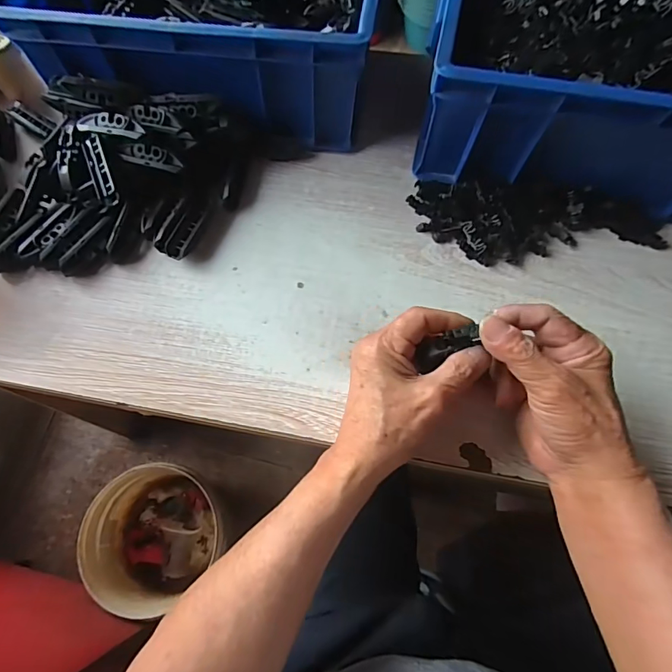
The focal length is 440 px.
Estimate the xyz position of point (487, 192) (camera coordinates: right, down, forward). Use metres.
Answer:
(0.140, -0.137, 0.438)

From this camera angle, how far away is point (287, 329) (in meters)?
0.40

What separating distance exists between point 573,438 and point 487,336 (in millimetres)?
82

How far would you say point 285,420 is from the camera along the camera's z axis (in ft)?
1.22

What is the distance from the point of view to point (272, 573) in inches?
11.69

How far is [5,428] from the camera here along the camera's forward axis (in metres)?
1.01

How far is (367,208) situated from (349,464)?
0.26 metres

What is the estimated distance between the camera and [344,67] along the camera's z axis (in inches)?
15.18

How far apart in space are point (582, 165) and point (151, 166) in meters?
0.39

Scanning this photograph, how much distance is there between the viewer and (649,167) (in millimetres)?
396

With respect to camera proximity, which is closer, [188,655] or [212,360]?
[188,655]

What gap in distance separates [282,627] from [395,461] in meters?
0.14

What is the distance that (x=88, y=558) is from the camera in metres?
0.78

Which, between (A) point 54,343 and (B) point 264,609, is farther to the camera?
(A) point 54,343

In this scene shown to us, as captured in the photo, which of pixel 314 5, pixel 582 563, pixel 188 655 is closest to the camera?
pixel 188 655

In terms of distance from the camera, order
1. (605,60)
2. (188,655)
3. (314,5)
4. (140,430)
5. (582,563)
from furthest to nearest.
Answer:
(140,430)
(314,5)
(605,60)
(582,563)
(188,655)

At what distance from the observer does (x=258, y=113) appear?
0.43 meters

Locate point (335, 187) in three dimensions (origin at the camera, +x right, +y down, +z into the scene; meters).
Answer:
(-0.005, -0.154, 0.460)

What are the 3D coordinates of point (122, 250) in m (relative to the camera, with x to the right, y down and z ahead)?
(-0.209, -0.082, 0.411)

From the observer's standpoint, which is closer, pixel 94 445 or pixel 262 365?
pixel 262 365

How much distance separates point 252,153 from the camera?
17.87 inches

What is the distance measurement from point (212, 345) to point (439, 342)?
19.6 cm

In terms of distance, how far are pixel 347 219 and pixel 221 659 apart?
0.37 meters
